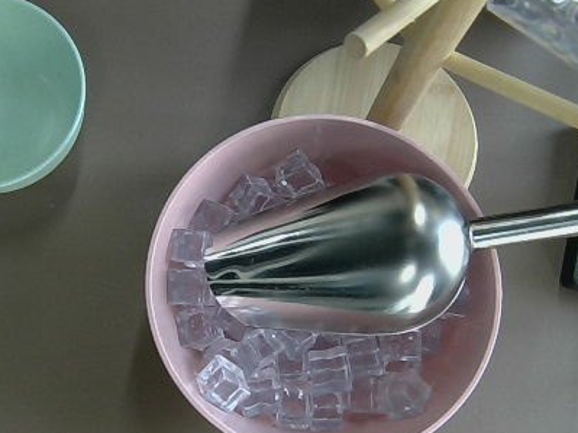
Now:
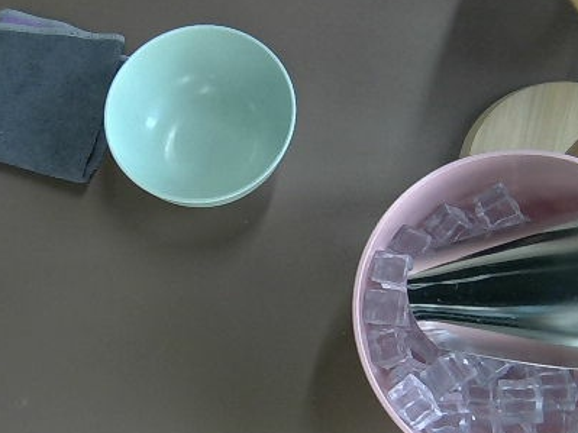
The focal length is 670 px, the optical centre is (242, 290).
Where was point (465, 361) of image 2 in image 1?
[273, 336]
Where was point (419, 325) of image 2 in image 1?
[221, 302]
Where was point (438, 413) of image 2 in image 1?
[246, 392]
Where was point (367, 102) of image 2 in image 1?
[172, 70]
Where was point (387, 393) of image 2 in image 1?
[196, 376]
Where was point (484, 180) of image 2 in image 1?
[285, 147]
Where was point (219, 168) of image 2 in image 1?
[15, 149]
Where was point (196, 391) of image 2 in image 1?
[9, 392]
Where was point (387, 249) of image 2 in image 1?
[188, 227]
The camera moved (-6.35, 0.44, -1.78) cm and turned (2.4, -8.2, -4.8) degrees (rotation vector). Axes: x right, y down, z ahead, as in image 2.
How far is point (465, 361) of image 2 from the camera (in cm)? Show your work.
In image 1: (273, 336)
Lens distortion: small
With the camera's turn undone = (273, 336) rotated by (-2.4, 8.2, 4.8) degrees = (365, 372)
Shift in x = 365 − 465 = -100 px
Pixels from centre = 365 − 242 = 123 px
Depth = (focal length × move right − pixels from centre × move ahead) ÷ shift = (670 × (-6.35) − 123 × (-1.78)) ÷ (-100) = (-4254.5 − (-218.94)) ÷ (-100) = -4035.56 ÷ (-100) = 40.4 cm
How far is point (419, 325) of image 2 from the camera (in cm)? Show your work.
In image 1: (221, 302)
Lens distortion: small
With the camera's turn undone = (221, 302) rotated by (-2.4, 8.2, 4.8) degrees = (315, 333)
Shift in x = 315 − 419 = -104 px
Pixels from centre = 315 − 242 = 73 px
Depth = (focal length × move right − pixels from centre × move ahead) ÷ shift = (670 × (-6.35) − 73 × (-1.78)) ÷ (-104) = (-4254.5 − (-129.94)) ÷ (-104) = -4124.56 ÷ (-104) = 39.7 cm
